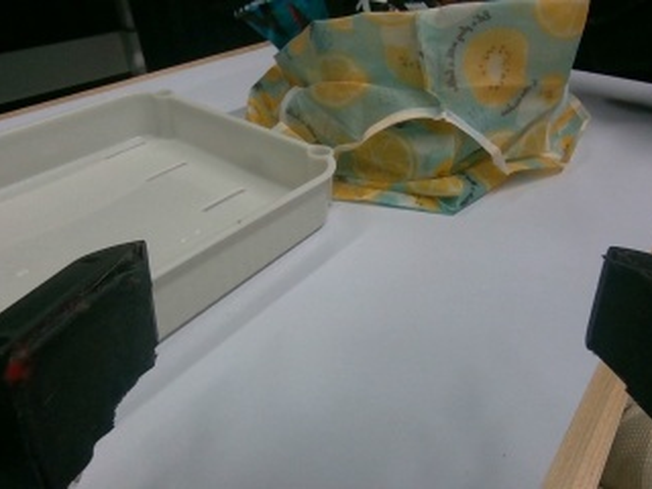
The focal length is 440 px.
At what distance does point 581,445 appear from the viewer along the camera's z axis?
165mm

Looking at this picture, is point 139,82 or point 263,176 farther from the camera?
point 139,82

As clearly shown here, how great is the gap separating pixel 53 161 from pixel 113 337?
0.303m

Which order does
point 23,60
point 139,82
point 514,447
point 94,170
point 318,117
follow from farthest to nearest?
point 23,60
point 139,82
point 94,170
point 318,117
point 514,447

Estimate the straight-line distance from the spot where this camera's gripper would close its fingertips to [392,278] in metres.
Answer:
0.130

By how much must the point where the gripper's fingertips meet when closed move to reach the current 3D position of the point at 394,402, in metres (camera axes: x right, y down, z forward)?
(0.017, 0.057, 0.068)

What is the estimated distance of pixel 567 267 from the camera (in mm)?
248

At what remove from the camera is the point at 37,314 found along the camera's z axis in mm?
63

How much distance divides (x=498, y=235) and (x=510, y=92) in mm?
97

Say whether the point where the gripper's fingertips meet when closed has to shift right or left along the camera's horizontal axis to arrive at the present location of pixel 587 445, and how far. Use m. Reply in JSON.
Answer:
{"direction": "right", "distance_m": 0.088}

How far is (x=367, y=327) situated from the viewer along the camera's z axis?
21.4 centimetres

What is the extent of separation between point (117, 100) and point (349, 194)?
0.645ft

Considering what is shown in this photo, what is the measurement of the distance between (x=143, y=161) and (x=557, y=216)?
299 mm

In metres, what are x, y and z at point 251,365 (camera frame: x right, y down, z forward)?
(-0.033, 0.054, 0.196)

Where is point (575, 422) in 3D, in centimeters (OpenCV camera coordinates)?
(9.9, 7.1, 17.3)

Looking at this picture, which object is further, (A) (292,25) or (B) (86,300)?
(A) (292,25)

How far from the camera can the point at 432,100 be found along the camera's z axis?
27.4 cm

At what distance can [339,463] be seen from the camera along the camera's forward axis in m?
0.161

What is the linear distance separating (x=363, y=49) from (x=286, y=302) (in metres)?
0.164

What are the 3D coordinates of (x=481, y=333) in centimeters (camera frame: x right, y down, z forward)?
(7.5, 4.2, 21.0)

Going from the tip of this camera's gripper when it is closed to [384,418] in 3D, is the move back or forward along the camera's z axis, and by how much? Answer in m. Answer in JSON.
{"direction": "forward", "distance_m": 0.062}

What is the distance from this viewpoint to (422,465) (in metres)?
0.160

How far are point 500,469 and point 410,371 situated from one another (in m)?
0.050

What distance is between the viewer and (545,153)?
32.4cm

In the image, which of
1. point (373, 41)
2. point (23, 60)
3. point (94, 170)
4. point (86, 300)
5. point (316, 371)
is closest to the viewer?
point (86, 300)

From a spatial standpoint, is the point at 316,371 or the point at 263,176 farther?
the point at 263,176

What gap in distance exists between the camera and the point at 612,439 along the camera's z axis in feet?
0.546
